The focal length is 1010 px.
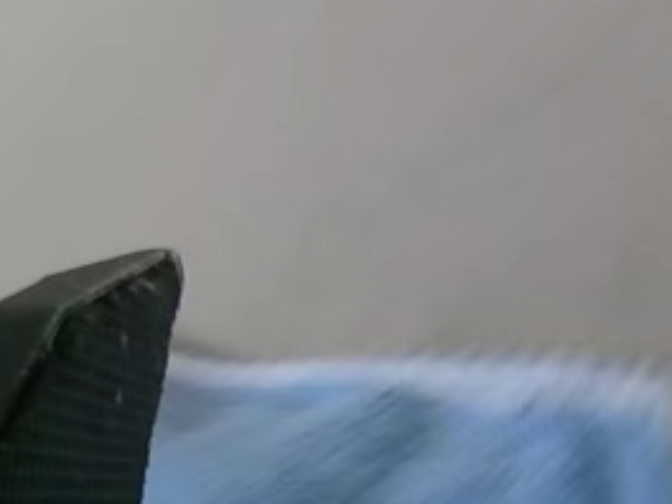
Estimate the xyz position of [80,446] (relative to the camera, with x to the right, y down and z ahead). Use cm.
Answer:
(-1.9, 1.5, 7.9)

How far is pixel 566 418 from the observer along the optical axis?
0.472 feet

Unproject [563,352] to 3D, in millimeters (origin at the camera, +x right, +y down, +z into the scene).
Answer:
(35, 16, 153)

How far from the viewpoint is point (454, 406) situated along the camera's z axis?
0.159 meters

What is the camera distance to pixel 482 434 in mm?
152

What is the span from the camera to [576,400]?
14.5 centimetres

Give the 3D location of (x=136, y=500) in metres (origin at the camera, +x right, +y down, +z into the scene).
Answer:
(-0.018, 0.022, 0.093)

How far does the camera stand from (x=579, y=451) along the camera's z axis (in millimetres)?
139

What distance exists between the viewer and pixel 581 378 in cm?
14.7

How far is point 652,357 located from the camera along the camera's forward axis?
14.2 cm

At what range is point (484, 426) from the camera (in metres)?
0.152

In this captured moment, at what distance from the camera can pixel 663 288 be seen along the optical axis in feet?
0.491
